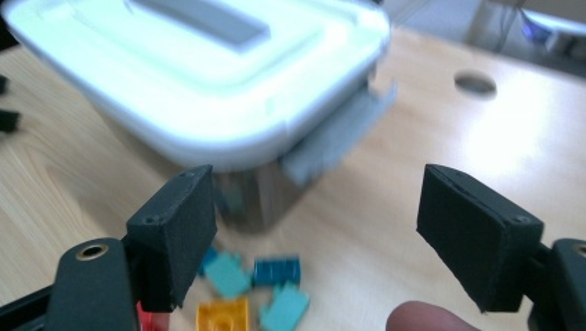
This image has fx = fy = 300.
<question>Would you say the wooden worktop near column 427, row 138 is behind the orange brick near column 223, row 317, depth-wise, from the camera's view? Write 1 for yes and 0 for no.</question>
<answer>1</answer>
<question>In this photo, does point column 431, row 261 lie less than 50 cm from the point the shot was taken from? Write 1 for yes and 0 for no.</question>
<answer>1</answer>
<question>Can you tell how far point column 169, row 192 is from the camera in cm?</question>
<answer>7.8 cm.</answer>
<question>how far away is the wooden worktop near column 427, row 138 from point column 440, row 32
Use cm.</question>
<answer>176.1 cm.</answer>
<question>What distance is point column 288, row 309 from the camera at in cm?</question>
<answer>19.0 cm.</answer>
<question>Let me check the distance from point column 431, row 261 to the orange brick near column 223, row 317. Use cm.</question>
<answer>15.6 cm.</answer>
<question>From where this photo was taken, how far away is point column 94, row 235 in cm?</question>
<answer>24.1 cm.</answer>
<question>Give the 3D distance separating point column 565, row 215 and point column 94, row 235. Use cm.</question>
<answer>39.1 cm.</answer>
